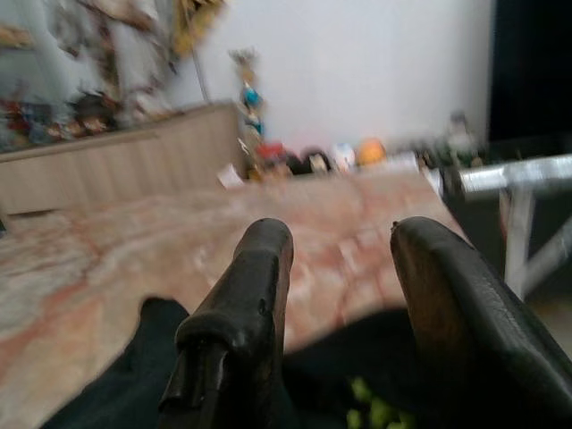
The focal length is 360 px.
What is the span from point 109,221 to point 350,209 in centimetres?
51.1

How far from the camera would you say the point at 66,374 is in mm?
334

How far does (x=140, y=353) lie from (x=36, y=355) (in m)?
0.190

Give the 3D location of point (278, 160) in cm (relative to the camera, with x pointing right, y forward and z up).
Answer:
(-2.6, 128.1, 17.4)

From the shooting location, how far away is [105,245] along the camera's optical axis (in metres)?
0.618

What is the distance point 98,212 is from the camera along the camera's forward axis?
0.824 m

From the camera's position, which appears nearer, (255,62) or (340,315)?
(340,315)

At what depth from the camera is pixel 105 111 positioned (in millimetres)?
1021

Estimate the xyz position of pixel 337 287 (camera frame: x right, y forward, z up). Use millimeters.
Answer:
(56, 390, -85)

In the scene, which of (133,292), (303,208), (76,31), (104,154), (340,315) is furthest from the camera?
(76,31)

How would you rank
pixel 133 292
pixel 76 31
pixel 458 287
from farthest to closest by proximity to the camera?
pixel 76 31
pixel 133 292
pixel 458 287

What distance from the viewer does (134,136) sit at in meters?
0.876

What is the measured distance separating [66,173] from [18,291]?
1.700 ft

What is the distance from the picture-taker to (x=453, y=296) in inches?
2.57

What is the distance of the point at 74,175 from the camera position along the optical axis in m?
0.942

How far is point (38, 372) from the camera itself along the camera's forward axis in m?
0.344

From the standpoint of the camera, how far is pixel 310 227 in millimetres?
544

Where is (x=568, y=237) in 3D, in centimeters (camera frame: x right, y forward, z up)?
(31.7, 40.1, -3.2)

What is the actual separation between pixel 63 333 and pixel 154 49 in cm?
107.8

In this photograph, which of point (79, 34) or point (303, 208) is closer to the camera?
point (303, 208)

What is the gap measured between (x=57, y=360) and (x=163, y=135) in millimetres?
619

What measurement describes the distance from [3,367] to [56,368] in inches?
2.59

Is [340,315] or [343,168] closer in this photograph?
[340,315]
